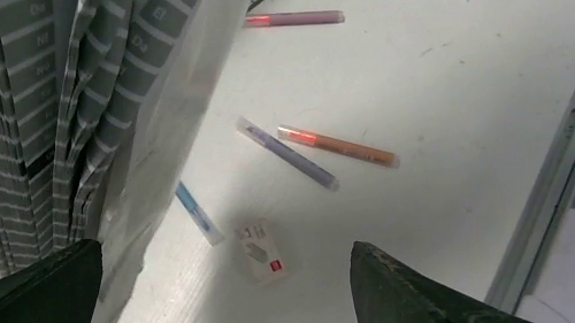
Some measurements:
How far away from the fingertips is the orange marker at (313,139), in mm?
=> 313mm
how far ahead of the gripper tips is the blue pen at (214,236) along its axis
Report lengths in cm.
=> 16.2cm
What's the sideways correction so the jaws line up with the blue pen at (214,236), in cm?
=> left: 2.0cm
